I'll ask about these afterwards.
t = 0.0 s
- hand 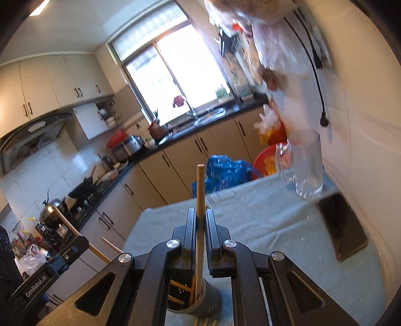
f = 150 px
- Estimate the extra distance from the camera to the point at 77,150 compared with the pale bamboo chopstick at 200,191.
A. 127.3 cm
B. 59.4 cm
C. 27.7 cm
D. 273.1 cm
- A.
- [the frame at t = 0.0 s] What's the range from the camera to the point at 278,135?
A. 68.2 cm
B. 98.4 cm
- B.
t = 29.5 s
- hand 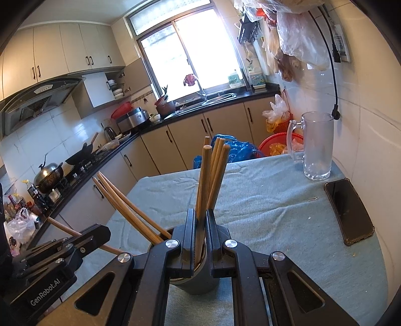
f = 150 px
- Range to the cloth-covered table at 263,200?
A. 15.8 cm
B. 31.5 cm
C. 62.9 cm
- B.
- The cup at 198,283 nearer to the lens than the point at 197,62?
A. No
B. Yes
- B.
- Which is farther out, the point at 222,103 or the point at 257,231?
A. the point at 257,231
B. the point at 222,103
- B.
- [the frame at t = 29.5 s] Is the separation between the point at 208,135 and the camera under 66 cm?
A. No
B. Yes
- A.
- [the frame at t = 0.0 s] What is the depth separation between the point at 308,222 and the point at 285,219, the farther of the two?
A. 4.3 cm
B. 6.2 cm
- A.
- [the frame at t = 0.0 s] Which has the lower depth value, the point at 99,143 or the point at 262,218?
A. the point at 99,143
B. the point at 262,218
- B.
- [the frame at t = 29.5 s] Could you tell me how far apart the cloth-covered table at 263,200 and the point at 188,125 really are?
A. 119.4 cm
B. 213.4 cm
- A.
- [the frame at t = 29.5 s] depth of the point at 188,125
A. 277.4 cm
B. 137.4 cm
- B.
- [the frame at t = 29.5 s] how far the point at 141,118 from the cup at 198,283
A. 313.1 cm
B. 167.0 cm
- B.
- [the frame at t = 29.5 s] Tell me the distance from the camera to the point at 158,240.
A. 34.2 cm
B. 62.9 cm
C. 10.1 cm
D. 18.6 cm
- D.
